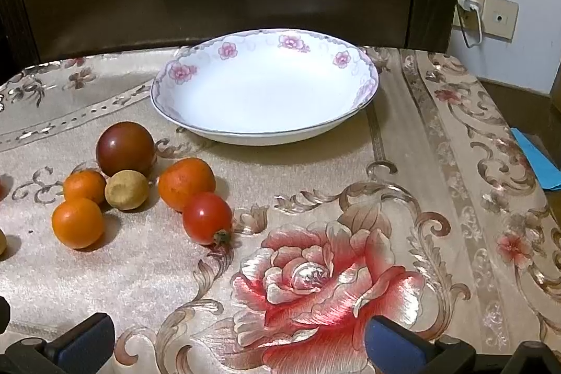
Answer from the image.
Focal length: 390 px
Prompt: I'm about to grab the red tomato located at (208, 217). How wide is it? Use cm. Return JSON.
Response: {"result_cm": 2.8}

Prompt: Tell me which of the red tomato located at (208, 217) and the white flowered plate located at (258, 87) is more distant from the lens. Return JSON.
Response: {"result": "white flowered plate"}

